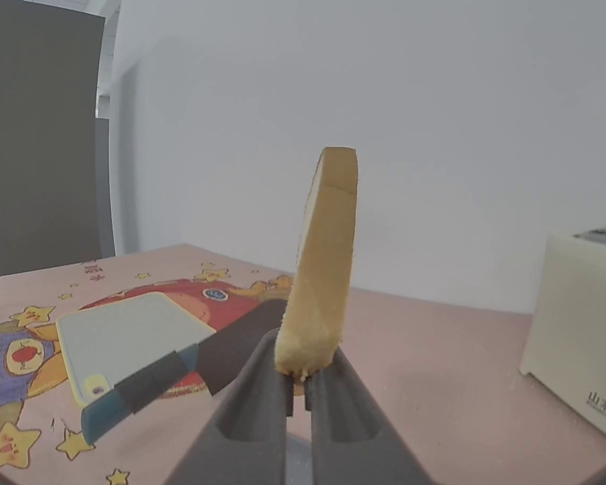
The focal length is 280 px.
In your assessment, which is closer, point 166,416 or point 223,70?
point 166,416

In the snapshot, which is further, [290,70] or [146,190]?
[146,190]

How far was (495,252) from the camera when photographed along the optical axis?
0.38 meters

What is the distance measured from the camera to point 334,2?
42.7 cm

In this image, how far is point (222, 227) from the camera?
762mm

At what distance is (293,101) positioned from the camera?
541 millimetres

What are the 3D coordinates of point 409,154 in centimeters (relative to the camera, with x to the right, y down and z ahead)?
(18.0, -14.2, 42.9)

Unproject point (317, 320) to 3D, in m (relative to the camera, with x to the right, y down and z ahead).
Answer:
(0.004, 0.020, 0.072)

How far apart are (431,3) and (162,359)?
62.0 centimetres

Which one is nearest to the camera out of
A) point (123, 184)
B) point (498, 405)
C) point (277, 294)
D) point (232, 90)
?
point (498, 405)

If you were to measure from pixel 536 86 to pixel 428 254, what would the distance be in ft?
1.04

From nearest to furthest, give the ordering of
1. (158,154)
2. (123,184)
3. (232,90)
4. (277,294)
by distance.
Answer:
(277,294) → (232,90) → (158,154) → (123,184)

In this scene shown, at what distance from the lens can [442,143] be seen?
393mm

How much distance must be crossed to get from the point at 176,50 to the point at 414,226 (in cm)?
96.4

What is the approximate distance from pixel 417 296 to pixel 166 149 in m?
0.91

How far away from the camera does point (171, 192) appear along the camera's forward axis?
0.91 m

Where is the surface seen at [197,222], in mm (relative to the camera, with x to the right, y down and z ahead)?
(-330, -57, 835)

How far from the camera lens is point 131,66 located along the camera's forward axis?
103.0cm

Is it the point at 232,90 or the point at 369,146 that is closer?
the point at 369,146

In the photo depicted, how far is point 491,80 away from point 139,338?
2.101 ft

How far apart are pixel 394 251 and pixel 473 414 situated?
30.1 centimetres

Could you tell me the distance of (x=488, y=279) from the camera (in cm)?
39.3

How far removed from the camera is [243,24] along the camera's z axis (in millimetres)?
578
